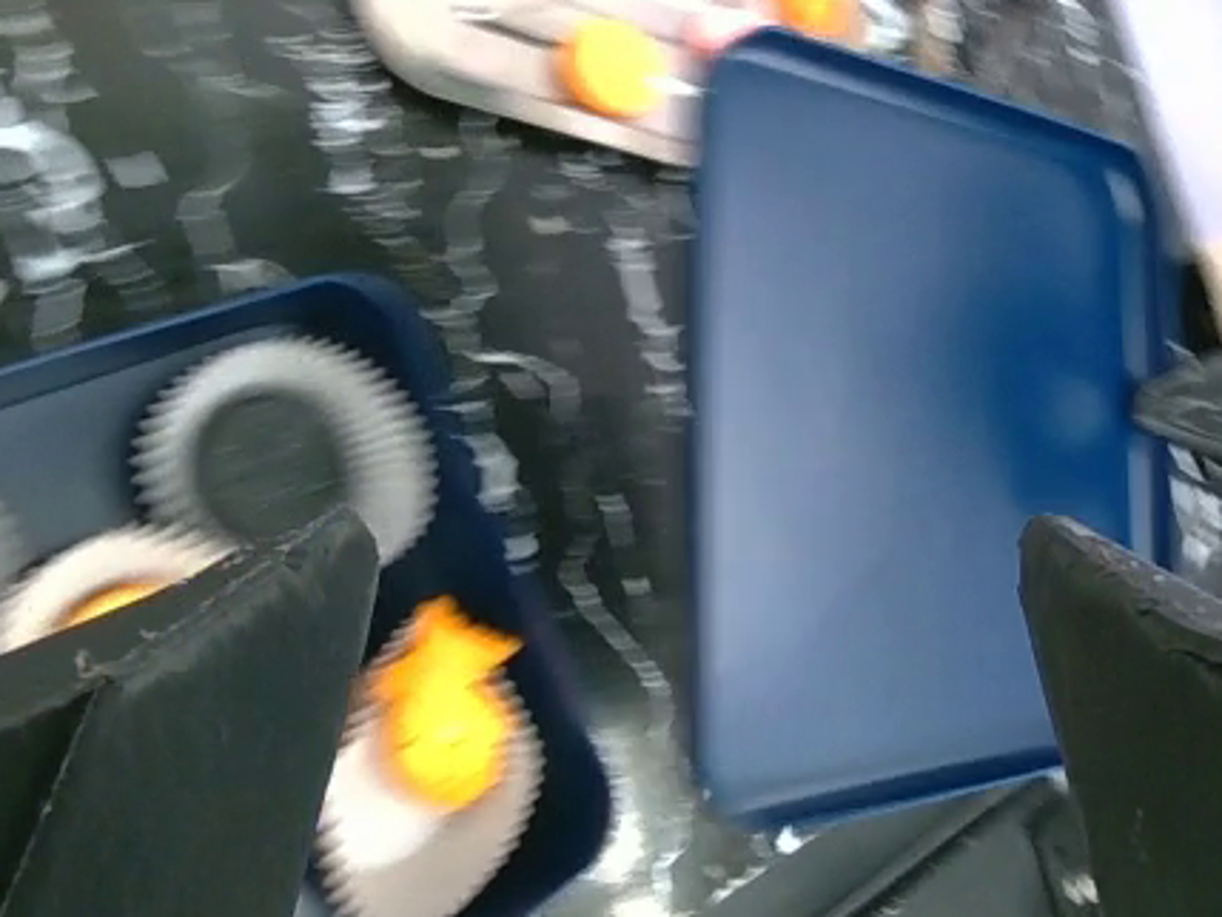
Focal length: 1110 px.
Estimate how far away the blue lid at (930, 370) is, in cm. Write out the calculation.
Physical size ≈ 18.4 cm
Opposite edges: (926, 78), (936, 793)
Apparent size = √((936 - 926)² + (793 - 78)²) = 715 px
Distance from the camera = focal length · physical size / apparent size = 1110 · 18.4 / 715 = 28.6 cm
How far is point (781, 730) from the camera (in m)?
0.252
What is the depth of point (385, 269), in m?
0.374
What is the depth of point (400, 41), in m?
0.383
